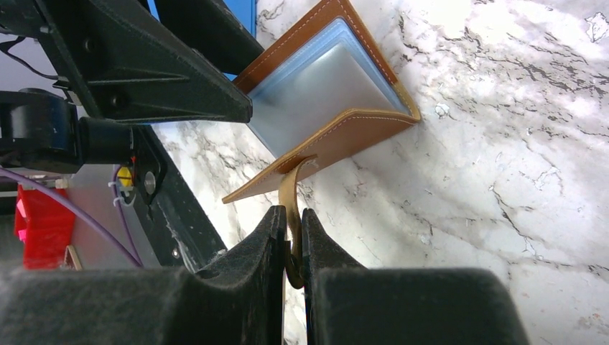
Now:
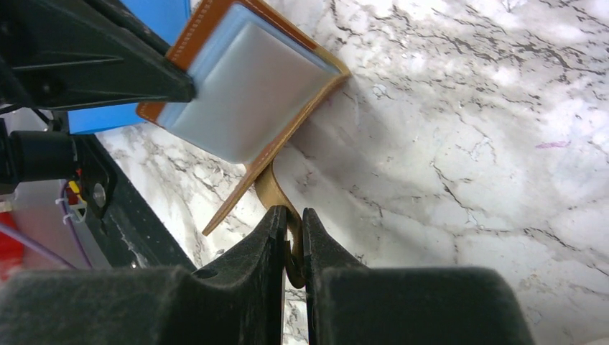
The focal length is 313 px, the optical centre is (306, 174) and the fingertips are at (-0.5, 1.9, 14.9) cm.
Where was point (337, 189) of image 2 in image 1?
[387, 202]
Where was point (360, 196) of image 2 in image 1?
[411, 212]
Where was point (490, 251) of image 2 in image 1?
[548, 284]
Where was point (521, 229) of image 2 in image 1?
[586, 265]
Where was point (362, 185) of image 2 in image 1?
[414, 202]
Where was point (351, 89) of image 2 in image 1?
[413, 107]
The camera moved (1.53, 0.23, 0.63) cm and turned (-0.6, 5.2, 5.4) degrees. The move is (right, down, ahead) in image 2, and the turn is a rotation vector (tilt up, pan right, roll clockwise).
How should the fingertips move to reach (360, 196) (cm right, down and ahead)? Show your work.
Same point in image 1: (411, 212)
Lens distortion: small
With the camera's turn undone = (411, 212) rotated by (0.6, -5.2, -5.4) degrees = (383, 199)
Disparity in x = 383 − 360 = 23 px
Pixels from centre = 383 − 306 = 77 px
Depth = (focal length × move right − pixels from centre × move ahead) / disparity = (313 × 1.53 − 77 × 0.63) / 23 = (478.89 − 48.51) / 23 = 430.38 / 23 = 18.7 cm
Right of the camera = (x − centre x) × depth / focal length = (360 − 306) × 18.7 / 313 = 3.2 cm
Down from the camera = (y − centre y) × depth / focal length = (196 − 174) × 18.7 / 313 = 1.3 cm
Offset = (right, down, depth) − fingertips = (3.2, 1.3, 18.7) − (-0.5, 1.9, 14.9) = (3.7, -0.6, 3.8) cm
Would closing now pinch that exact spot? no
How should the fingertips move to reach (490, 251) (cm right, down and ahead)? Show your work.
Same point in image 1: (548, 284)
Lens distortion: small
With the camera's turn undone = (548, 284) rotated by (0.6, -5.2, -5.4) degrees = (513, 253)
Disparity in x = 513 − 490 = 23 px
Pixels from centre = 513 − 306 = 207 px
Depth = (focal length × move right − pixels from centre × move ahead) / disparity = (313 × 1.53 − 207 × 0.63) / 23 = (478.89 − 130.41) / 23 = 348.48 / 23 = 15.2 cm
Right of the camera ≈ 9.1 cm
Down from the camera ≈ 3.8 cm
Offset = (right, down, depth) − fingertips = (9.1, 3.8, 15.2) − (-0.5, 1.9, 14.9) = (9.6, 1.9, 0.3) cm
Would closing now pinch that exact spot? no
